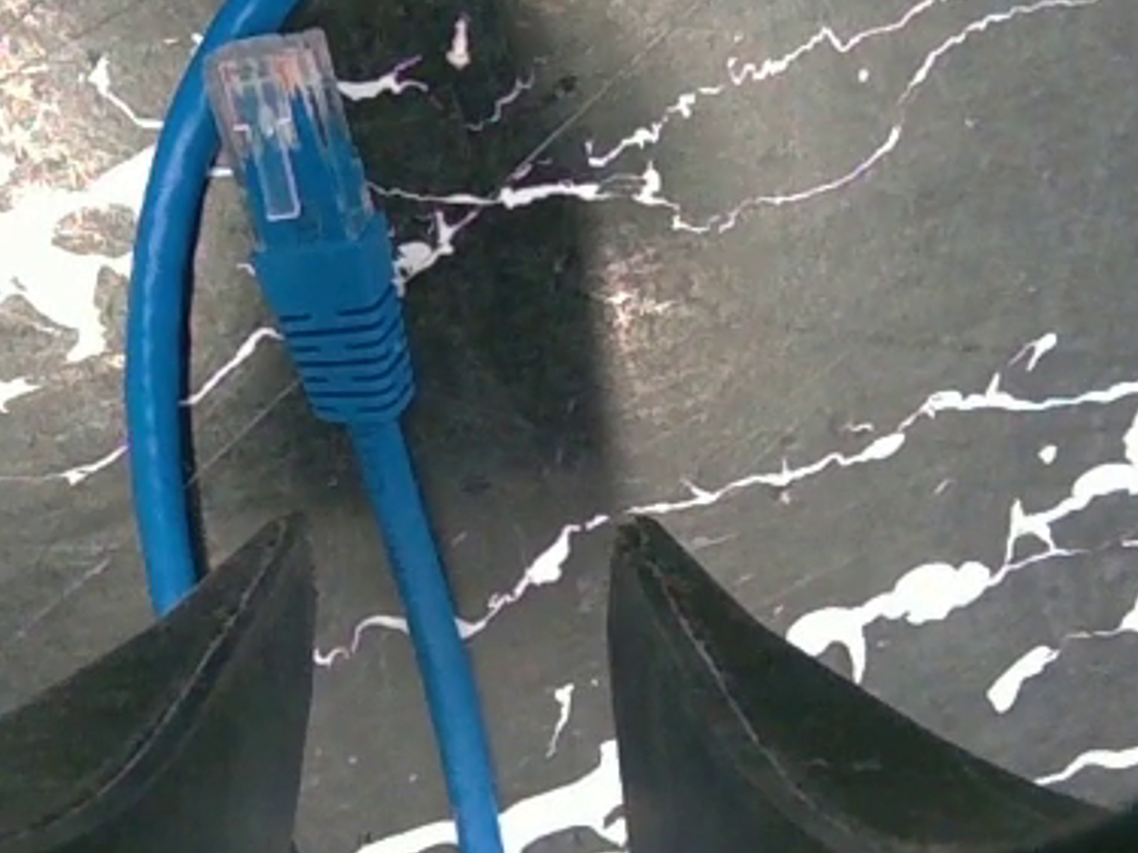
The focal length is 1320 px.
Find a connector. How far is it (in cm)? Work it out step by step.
Location: (271, 86)
Opposite edges: (262, 38), (373, 423)
Size in pixels = √((373 − 262)² + (423 − 38)²) = 401 px
Real size ≈ 4.3 cm
Distance from the camera = focal length × real size / size in pixels = 1320 × 4.3 / 401 = 14.2 cm
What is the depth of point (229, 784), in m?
0.09
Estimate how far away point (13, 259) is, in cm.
15.1
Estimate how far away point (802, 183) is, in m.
0.15
